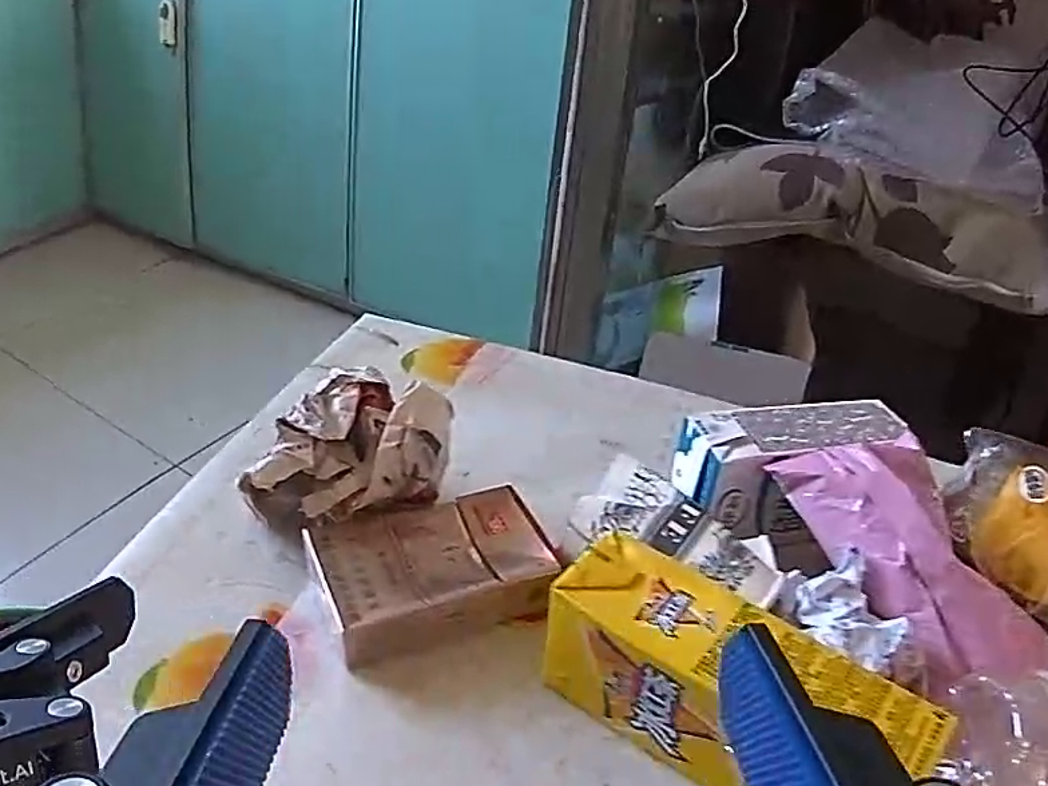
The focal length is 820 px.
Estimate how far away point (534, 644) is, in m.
0.304
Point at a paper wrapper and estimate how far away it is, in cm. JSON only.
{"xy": [350, 447], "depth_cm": 32.6}
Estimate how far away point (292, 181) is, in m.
1.345
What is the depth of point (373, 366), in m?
0.449
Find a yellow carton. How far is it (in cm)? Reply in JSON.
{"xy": [639, 628], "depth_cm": 24.4}
